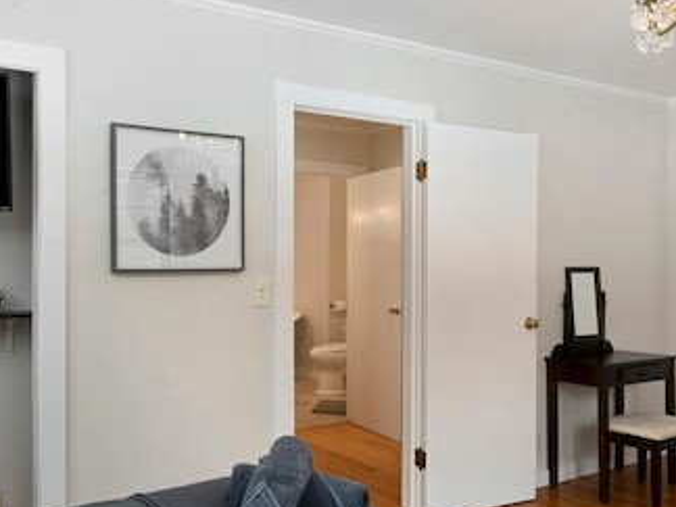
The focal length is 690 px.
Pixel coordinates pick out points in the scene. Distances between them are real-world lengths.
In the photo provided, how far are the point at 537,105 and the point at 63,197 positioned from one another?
2820 millimetres

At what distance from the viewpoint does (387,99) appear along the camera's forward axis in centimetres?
348

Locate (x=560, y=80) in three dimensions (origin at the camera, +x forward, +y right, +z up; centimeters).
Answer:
(428, 131, 103)

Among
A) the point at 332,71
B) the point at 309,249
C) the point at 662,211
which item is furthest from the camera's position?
the point at 309,249

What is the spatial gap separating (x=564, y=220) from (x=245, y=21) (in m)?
2.33

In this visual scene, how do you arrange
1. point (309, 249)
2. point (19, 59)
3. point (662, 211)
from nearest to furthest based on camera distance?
point (19, 59)
point (662, 211)
point (309, 249)

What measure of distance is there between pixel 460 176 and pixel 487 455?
1.49 meters

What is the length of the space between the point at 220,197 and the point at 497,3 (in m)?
1.44

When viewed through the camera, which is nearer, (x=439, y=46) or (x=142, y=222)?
(x=142, y=222)

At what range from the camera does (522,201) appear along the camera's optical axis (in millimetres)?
3905

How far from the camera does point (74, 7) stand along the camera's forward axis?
2.58 m

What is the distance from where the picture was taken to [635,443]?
3.93 m

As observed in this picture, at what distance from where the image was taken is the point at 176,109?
281 cm

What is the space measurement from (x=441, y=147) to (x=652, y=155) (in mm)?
1979

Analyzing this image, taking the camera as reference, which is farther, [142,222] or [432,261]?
[432,261]

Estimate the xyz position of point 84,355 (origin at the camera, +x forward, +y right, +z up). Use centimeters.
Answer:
(257, -98, -39)

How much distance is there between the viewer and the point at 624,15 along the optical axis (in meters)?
3.25

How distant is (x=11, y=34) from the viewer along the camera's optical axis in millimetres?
2446

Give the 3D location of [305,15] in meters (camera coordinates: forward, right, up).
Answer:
(3.12, -0.15, 1.06)

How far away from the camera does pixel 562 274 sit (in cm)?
429

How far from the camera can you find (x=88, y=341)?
2586mm

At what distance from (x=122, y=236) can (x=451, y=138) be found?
5.91ft

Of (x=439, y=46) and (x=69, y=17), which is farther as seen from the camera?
(x=439, y=46)
